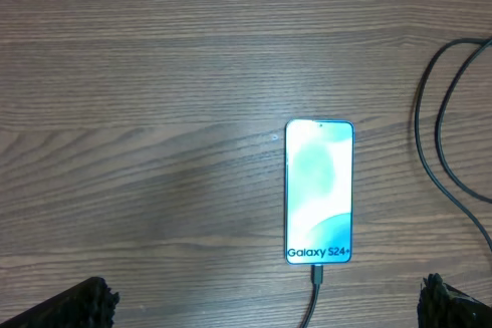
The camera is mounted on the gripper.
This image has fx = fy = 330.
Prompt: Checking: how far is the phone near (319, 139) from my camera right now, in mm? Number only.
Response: 356

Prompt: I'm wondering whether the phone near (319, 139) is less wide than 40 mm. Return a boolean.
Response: False

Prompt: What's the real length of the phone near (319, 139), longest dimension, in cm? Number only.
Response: 15.7

